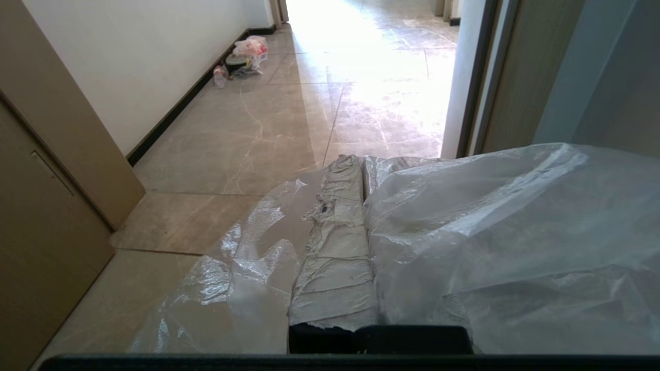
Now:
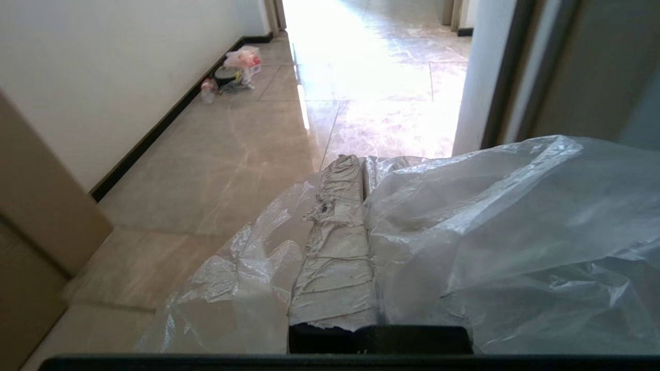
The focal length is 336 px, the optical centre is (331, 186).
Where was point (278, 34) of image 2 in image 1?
[281, 26]
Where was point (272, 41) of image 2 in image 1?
[275, 33]
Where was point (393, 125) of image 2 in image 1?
[393, 102]
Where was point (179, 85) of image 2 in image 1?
[193, 70]
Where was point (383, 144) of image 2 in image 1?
[385, 117]
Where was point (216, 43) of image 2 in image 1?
[225, 34]
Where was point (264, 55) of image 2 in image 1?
[269, 45]
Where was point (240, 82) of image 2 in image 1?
[250, 68]
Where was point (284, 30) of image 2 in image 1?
[287, 22]
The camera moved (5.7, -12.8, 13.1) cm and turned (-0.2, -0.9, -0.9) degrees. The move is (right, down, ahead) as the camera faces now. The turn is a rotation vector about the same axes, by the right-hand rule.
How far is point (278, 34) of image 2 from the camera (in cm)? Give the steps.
Match in image 1: (281, 26)
Lens distortion: small
Corrected for the turn = (281, 26) rotated by (0.2, 0.9, 0.9) degrees = (289, 24)
Disparity in x = 289 - 278 = 11 px
Pixels from centre = 289 - 331 = -42 px
Depth = (focal length · move right - pixels from centre · move ahead) / disparity = (336 · 5.7 - (-42) · 13.1) / 11 = (1915.2 - (-550.2)) / 11 = 2465.4 / 11 = 224.1 cm
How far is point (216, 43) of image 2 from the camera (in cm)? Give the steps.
Match in image 1: (225, 34)
Lens distortion: small
Corrected for the turn = (225, 34) rotated by (0.2, 0.9, 0.9) degrees = (233, 32)
Disparity in x = 233 - 216 = 17 px
Pixels from centre = 233 - 331 = -98 px
Depth = (focal length · move right - pixels from centre · move ahead) / disparity = (336 · 5.7 - (-98) · 13.1) / 17 = (1915.2 - (-1283.8)) / 17 = 3199 / 17 = 188.2 cm
